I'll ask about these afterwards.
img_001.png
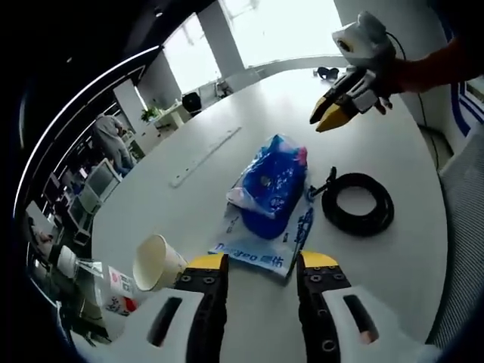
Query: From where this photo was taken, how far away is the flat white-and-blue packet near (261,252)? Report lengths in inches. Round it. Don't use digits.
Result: Eight inches
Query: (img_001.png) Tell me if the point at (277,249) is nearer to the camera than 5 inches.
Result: No
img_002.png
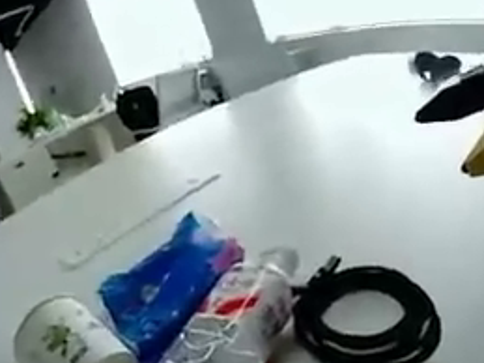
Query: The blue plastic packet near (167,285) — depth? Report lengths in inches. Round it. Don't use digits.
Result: Thirteen inches
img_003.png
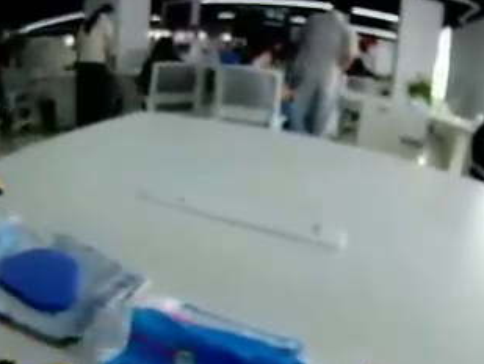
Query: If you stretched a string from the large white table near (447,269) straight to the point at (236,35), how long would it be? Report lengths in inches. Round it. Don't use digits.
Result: One hundred thirty-three inches
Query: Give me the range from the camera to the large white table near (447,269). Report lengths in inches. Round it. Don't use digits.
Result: Fifteen inches
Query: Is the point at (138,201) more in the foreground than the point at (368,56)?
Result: Yes
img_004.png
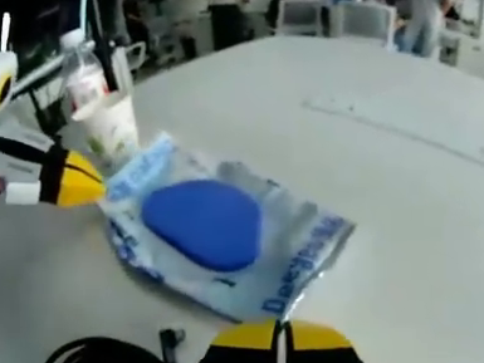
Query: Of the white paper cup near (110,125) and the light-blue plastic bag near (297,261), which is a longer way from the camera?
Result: The white paper cup
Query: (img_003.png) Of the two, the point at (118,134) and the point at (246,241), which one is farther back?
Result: The point at (118,134)
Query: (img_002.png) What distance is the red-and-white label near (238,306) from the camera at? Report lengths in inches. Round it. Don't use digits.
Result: Ten inches
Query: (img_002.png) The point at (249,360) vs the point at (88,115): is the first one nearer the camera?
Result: Yes
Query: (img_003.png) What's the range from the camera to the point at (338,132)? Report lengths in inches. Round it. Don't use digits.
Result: One hundred twenty-eight inches
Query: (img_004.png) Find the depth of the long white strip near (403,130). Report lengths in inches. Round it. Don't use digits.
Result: Eleven inches
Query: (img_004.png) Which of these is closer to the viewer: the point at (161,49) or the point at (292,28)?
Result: The point at (292,28)
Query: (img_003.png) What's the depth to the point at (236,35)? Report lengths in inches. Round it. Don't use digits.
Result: One hundred thirty inches
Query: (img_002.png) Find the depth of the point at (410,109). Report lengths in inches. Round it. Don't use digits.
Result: Thirty-one inches
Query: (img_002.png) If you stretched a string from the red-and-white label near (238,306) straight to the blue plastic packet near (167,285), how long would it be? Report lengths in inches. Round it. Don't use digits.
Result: Four inches
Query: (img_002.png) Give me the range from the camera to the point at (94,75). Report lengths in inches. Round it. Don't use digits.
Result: One hundred eighty-four inches
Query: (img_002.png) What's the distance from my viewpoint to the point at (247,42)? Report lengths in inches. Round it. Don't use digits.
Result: One hundred twenty-two inches
